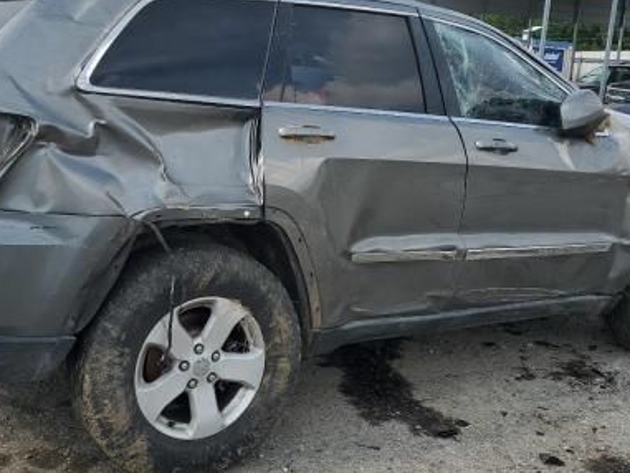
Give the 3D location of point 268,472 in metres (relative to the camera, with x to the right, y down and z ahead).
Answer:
(-0.18, 0.91, 3.36)

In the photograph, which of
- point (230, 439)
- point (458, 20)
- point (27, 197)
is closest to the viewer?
point (27, 197)

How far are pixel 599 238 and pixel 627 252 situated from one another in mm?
260

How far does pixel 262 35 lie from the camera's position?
332 centimetres

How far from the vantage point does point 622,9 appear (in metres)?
27.5

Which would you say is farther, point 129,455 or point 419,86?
point 419,86

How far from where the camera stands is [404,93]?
12.1 feet

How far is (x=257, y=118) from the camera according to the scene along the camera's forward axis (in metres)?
3.22

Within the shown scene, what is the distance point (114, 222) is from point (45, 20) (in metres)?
0.76

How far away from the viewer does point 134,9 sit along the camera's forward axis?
303 cm

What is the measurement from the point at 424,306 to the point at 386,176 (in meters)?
0.66

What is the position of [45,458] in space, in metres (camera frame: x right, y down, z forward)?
(-1.04, 0.86, 3.26)

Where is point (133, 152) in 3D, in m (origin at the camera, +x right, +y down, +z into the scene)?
(-0.62, -0.29, 2.92)

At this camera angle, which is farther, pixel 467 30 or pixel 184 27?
pixel 467 30

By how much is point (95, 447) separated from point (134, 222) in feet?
3.44

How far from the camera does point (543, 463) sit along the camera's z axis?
363 cm

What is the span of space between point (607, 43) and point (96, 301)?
62.2 ft

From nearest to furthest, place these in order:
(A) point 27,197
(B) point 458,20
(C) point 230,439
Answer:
(A) point 27,197 → (C) point 230,439 → (B) point 458,20

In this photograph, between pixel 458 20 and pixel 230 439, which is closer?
pixel 230 439

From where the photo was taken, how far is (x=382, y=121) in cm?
354

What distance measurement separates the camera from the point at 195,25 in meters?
3.17

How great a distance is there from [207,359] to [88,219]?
0.72m

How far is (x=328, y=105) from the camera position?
343 centimetres
